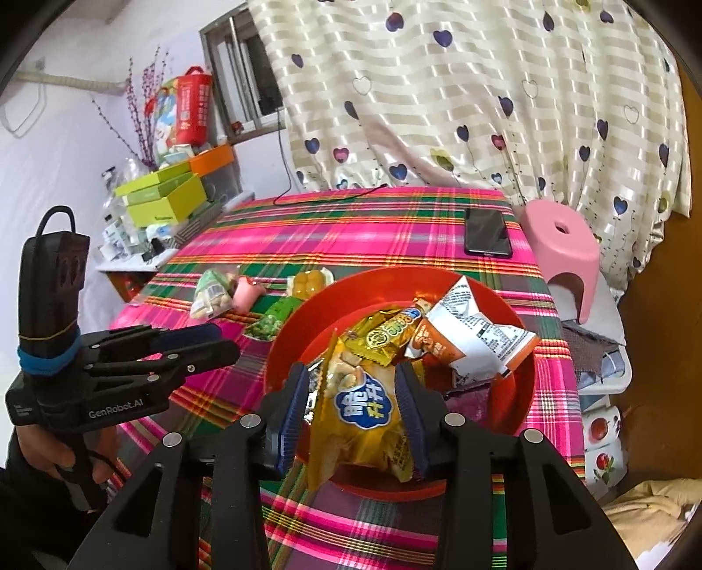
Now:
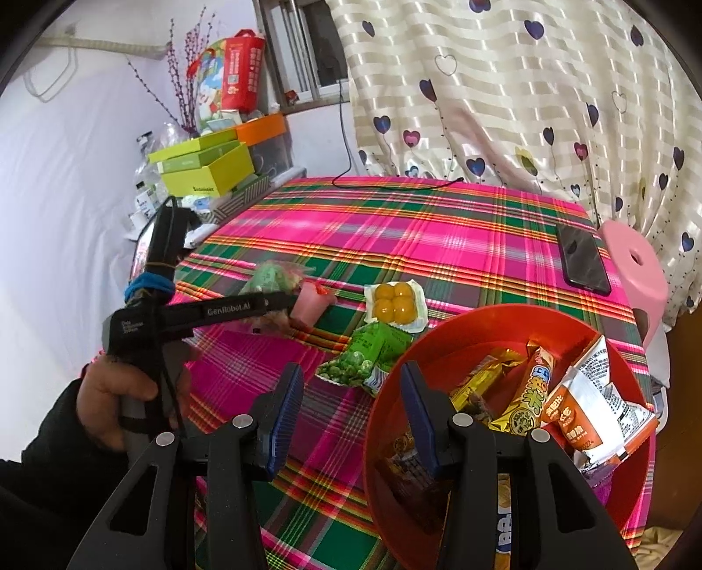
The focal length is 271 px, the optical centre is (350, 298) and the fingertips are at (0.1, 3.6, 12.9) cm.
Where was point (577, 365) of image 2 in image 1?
[439, 301]
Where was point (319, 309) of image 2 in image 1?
[252, 298]
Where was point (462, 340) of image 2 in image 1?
[348, 299]
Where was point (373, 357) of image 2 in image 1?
[283, 318]
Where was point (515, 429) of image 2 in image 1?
[369, 343]
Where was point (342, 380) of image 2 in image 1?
[262, 337]
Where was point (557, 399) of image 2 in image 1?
[422, 328]
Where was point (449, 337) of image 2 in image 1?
[335, 298]
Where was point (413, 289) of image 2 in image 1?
[324, 274]
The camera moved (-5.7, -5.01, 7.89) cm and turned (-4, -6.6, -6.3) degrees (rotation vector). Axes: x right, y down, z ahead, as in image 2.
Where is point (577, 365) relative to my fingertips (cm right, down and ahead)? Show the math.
In image 1: (439, 301)
Lens distortion: too large to triangulate
Depth ~ 13.6 cm
Right of the camera ~ 16.0 cm
Down from the camera ~ 4.7 cm
From the fingertips = (right, down, depth) - fingertips = (16.0, 4.7, 13.6) - (0.1, 3.6, 12.9) = (15.9, 1.1, 0.7) cm
Would closing now pinch that exact spot? no
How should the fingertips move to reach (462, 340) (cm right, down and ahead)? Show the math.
In image 1: (348, 299)
Lens distortion: too large to triangulate
Depth ~ 21.3 cm
Right of the camera ~ 9.5 cm
Down from the camera ~ 3.6 cm
From the fingertips = (right, down, depth) - fingertips = (9.5, 3.6, 21.3) - (0.1, 3.6, 12.9) = (9.4, 0.0, 8.4) cm
Would closing now pinch that exact spot? no
